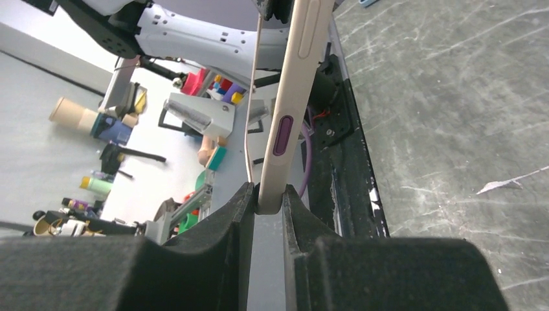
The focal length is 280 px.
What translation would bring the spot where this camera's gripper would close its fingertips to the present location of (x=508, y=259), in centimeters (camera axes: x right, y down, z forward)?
(19.5, 6.8, 8.1)

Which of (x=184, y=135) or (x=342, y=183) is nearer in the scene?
(x=342, y=183)

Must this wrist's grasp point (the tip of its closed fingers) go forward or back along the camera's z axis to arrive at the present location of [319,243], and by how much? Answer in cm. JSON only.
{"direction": "back", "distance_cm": 11.5}

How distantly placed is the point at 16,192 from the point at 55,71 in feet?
4.112

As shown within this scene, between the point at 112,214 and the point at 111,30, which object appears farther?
the point at 112,214

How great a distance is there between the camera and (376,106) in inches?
16.33

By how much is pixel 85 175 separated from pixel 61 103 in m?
0.671

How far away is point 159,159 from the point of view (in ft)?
8.867

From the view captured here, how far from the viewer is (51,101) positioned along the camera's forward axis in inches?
102.56

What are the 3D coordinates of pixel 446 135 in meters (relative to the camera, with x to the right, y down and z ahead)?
(0.187, -0.021, 0.312)

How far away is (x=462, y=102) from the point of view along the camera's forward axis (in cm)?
31.0

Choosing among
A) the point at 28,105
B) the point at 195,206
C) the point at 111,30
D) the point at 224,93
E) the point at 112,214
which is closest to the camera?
the point at 111,30

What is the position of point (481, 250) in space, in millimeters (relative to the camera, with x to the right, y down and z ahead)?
(179, 85, 246)

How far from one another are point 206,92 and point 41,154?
6.504ft

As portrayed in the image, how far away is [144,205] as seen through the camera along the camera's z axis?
2.455 m

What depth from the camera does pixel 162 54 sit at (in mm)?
437

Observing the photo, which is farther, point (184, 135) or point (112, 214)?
point (184, 135)

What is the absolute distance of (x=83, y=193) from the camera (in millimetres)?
2401

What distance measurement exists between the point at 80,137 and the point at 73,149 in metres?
0.147

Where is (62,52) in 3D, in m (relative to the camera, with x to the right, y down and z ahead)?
(-2.028, -0.952, 2.593)

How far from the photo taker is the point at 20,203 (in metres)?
2.147

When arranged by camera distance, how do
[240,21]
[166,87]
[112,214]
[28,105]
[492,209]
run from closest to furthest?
[492,209], [240,21], [112,214], [28,105], [166,87]

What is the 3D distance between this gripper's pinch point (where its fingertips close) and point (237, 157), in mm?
613

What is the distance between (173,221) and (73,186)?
204.3 cm

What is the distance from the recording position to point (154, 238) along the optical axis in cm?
91.6

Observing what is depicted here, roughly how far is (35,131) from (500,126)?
319.3 centimetres

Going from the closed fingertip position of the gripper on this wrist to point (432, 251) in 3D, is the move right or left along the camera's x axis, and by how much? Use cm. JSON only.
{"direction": "right", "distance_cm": 2.4}
